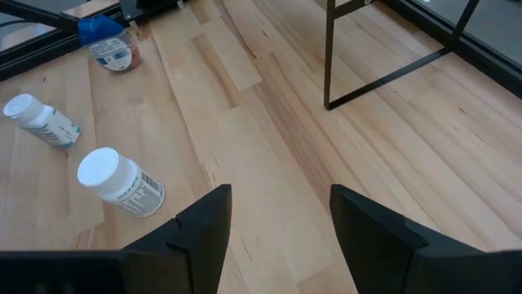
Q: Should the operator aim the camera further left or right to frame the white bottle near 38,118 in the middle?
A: left
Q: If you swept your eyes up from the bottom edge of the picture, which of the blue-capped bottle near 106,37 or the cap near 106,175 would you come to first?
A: the cap
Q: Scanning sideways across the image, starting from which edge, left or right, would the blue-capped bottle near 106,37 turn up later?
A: right
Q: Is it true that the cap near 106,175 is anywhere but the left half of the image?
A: no
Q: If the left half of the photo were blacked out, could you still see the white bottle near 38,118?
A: no
